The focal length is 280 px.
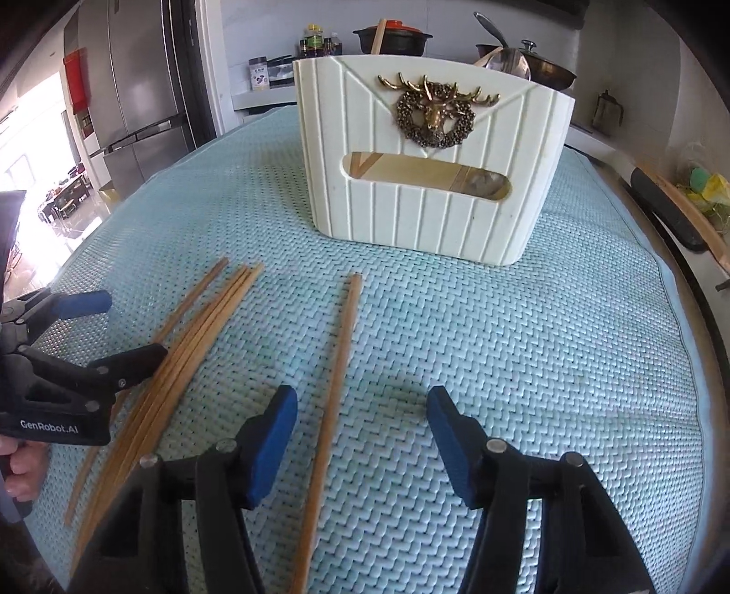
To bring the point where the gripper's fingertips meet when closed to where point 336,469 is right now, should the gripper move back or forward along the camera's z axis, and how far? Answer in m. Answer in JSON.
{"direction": "back", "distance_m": 0.025}

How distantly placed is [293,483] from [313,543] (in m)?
0.028

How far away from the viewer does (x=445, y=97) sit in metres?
0.098

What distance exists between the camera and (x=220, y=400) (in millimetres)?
121

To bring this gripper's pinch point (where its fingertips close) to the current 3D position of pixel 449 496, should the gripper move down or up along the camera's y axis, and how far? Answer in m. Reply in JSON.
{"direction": "down", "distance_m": 0.039}

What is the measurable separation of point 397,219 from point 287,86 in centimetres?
72.2

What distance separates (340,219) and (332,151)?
0.048 m

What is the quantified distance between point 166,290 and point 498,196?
0.231m

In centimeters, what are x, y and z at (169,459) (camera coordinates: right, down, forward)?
(-9.4, 7.0, 10.0)

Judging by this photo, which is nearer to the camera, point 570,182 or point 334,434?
point 334,434

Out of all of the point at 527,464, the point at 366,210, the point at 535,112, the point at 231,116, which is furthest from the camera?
the point at 231,116

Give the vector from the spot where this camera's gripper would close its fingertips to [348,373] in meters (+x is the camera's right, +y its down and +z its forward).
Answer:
(-0.007, -0.009, 0.003)

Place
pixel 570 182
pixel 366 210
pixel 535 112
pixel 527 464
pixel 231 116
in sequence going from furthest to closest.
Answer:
pixel 231 116, pixel 570 182, pixel 366 210, pixel 535 112, pixel 527 464

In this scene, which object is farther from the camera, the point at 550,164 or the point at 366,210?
the point at 366,210

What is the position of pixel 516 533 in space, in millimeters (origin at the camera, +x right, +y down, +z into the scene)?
(35, 48, 41)

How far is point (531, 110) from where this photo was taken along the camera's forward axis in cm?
8.9

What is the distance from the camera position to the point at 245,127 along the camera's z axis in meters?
0.459

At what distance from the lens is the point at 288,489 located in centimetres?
9.8

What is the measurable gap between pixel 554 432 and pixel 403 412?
0.080 meters

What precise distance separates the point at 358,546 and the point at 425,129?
188 millimetres

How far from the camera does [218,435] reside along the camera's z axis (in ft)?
0.362

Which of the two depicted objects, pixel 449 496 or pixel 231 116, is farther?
pixel 231 116

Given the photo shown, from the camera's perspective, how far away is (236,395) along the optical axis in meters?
0.123

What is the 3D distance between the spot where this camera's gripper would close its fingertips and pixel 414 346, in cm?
3.6

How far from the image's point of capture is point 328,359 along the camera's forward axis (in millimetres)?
137

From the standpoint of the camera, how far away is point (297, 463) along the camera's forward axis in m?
0.106

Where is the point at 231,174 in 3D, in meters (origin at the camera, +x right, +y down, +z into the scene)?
(-0.160, -0.175, 0.289)
